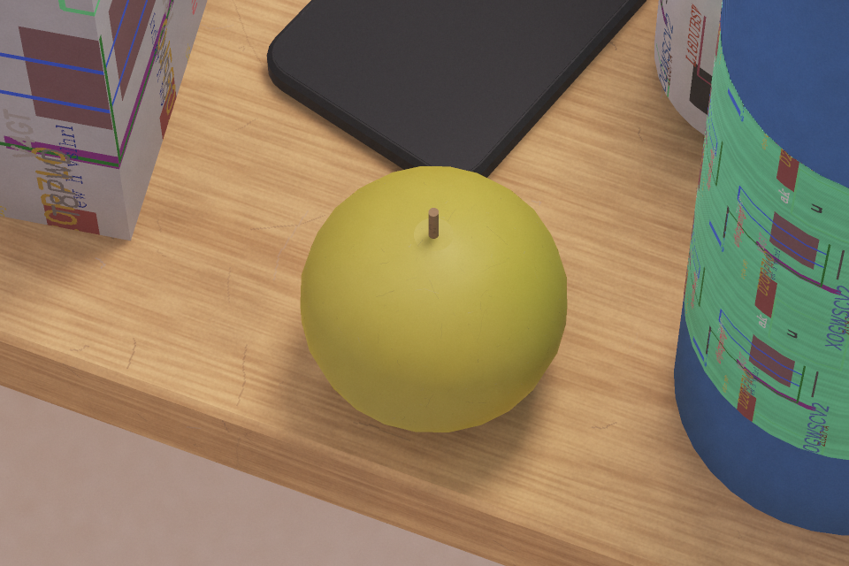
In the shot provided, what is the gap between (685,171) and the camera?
839 millimetres

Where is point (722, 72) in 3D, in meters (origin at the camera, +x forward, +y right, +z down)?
(0.674, 0.064, -0.046)

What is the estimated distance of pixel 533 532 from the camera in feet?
2.583

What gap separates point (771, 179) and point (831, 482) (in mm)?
117

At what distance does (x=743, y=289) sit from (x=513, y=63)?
0.156 metres

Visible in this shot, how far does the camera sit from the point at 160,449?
1.644 meters

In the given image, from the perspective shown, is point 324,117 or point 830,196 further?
point 324,117

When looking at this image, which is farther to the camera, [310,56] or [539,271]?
[310,56]

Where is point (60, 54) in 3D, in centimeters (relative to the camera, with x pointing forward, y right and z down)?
(75.8, -8.9, -5.6)

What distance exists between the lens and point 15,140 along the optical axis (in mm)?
797

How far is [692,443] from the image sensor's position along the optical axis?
31.29 inches

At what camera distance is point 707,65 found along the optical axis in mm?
812

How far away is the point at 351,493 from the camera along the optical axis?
0.810 m

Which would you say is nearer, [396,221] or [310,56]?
[396,221]

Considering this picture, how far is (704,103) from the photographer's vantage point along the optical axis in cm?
82.6

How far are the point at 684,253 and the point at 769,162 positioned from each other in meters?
0.161

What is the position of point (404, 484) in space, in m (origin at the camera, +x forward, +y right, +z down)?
(0.793, -0.005, 0.051)

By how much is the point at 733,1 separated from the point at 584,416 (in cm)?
17.8

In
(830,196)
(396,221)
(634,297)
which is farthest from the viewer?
(634,297)

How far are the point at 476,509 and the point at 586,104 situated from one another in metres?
0.126

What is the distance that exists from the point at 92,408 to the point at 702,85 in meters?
0.183

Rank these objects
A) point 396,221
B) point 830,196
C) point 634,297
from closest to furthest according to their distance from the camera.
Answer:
point 830,196 < point 396,221 < point 634,297

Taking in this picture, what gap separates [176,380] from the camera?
80.6 centimetres
